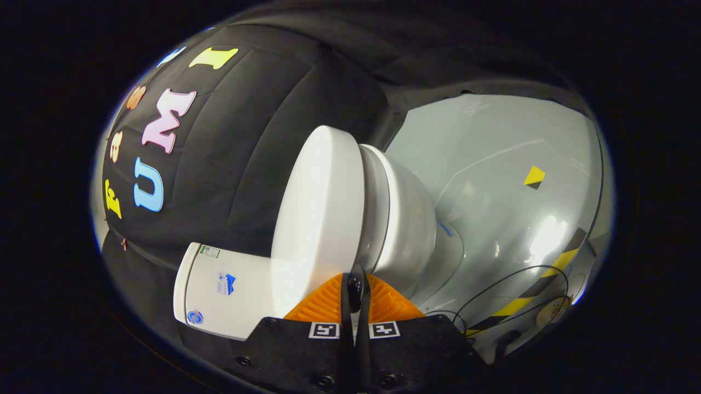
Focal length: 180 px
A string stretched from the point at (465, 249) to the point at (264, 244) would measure 95.0 centimeters.
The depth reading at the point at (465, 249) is 33.2 centimeters.
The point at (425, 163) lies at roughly 54.7 centimeters from the camera.
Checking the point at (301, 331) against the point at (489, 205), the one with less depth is the point at (301, 331).
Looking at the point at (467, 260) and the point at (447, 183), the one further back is the point at (447, 183).
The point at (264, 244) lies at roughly 89.6 centimeters from the camera.
